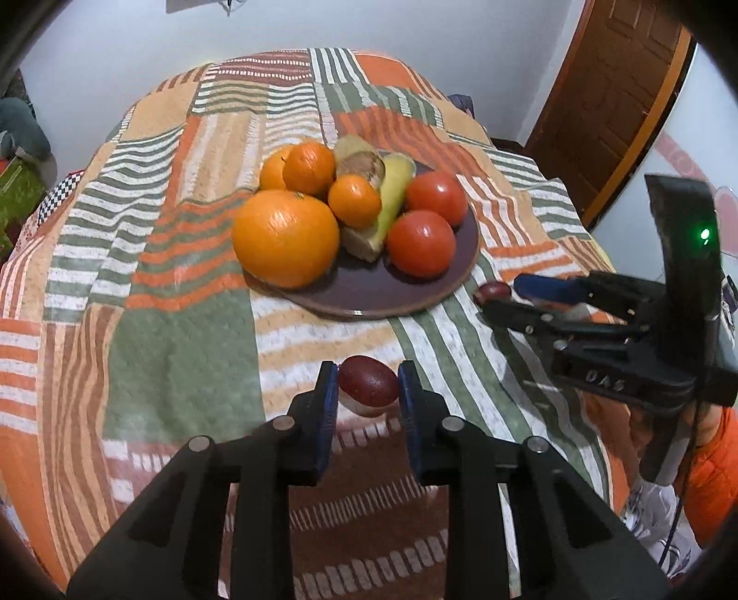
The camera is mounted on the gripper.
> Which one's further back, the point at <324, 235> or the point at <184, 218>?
the point at <184, 218>
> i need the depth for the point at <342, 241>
around 19.6 cm
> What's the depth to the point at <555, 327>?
around 12.4 cm
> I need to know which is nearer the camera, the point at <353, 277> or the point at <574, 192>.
the point at <353, 277>
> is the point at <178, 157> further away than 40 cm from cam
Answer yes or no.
no
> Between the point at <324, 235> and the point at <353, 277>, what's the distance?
around 4.8 cm
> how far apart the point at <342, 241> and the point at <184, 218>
around 14.9 cm
